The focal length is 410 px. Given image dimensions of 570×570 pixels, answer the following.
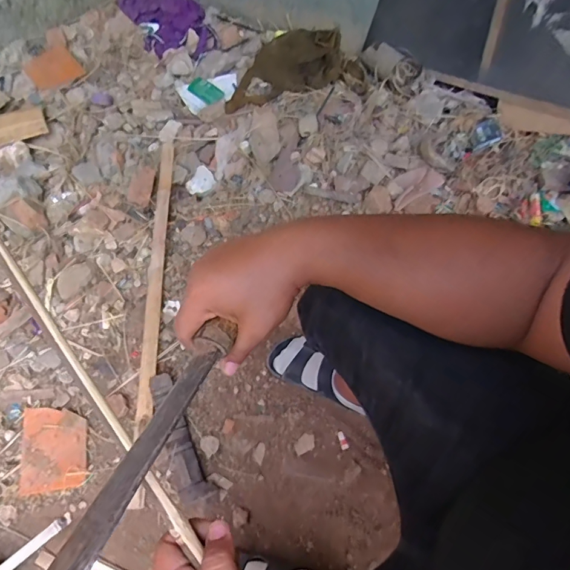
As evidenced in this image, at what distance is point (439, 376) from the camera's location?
0.40m

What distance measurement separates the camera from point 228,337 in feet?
1.14

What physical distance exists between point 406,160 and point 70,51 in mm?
987

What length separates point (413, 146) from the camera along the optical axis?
99.4 cm

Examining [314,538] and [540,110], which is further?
[540,110]

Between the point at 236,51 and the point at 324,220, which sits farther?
the point at 236,51

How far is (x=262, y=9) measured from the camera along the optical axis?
3.886 feet

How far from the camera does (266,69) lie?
3.659 feet

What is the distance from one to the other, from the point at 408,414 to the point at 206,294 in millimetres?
235

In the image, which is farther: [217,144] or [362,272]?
[217,144]

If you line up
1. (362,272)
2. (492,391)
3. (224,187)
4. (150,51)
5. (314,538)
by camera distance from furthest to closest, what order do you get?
(150,51) > (224,187) > (314,538) > (492,391) > (362,272)

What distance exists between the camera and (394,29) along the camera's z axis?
1071 mm

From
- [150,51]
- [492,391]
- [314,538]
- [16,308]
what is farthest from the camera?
[150,51]

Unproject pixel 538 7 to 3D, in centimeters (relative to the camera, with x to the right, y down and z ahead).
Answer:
(52.3, -57.3, 85.5)

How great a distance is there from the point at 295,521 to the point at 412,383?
1.507 ft

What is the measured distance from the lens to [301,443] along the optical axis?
773 mm

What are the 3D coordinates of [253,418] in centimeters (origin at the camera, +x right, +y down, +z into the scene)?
(-6.0, 25.7, 79.7)

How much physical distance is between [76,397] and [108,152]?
1.897ft

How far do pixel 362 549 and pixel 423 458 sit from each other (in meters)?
0.37

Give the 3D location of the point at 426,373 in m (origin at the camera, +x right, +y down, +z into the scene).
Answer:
(0.136, 0.085, 0.398)

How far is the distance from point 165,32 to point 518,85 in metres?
0.95

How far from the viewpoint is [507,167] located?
0.93m

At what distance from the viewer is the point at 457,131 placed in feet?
3.27
